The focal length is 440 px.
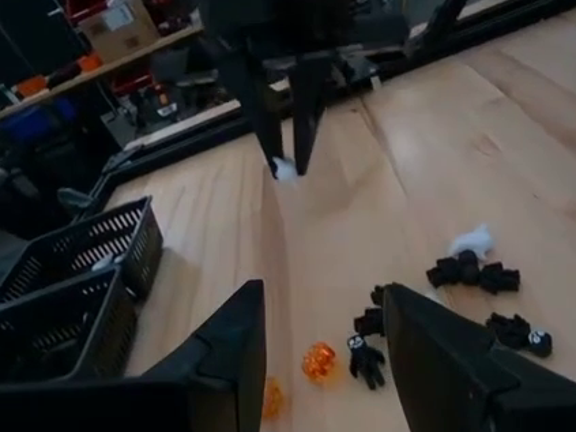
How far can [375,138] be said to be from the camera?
47.8 cm

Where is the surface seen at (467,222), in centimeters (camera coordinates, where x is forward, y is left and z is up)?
(31.9, -13.3, -0.5)

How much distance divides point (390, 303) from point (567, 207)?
25.7cm

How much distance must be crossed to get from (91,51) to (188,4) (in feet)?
1.962

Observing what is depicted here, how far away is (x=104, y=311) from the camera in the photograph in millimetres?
327

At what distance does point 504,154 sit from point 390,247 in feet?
0.445

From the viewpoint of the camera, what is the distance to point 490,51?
0.543m

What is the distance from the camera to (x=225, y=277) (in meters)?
0.383

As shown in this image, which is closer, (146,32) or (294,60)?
(294,60)

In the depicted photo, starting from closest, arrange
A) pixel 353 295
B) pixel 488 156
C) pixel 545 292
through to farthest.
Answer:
pixel 545 292 < pixel 353 295 < pixel 488 156

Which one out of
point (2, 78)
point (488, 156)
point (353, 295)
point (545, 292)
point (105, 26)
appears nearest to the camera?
point (545, 292)

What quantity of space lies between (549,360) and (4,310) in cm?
41.2

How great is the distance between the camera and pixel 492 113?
0.427 metres

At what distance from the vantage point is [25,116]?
109.69 inches

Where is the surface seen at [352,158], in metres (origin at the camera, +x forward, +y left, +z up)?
(0.462, -0.068, 0.060)

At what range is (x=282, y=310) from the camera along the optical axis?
32.3 cm

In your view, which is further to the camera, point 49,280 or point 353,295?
point 49,280

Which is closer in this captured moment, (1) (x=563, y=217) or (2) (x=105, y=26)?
(1) (x=563, y=217)

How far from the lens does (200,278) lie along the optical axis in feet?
1.297

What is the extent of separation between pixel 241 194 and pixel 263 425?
0.284 m

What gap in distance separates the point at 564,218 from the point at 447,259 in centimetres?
8.5

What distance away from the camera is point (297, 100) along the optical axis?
1.022ft

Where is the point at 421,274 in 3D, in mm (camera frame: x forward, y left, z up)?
(297, -92, -40)
